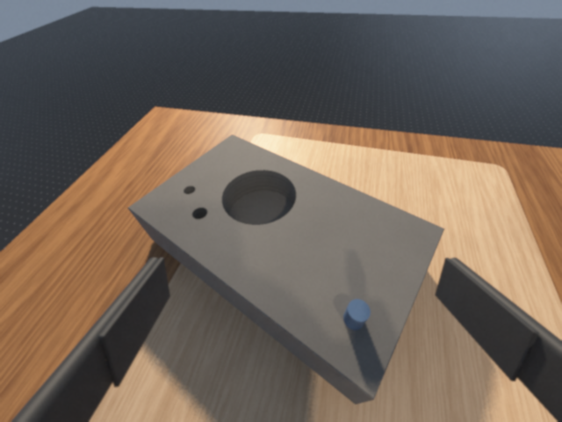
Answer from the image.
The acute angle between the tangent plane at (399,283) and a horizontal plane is 0 degrees.
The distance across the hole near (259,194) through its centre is 5.1 cm.
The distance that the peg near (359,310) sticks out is 1.3 cm.
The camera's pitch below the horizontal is 51 degrees.
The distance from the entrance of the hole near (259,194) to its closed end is 2.3 cm.
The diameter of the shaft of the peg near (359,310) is 1.0 cm.
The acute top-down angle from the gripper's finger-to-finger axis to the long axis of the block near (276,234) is 37 degrees.
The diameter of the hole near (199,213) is 1.0 cm.
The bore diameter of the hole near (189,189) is 0.8 cm.
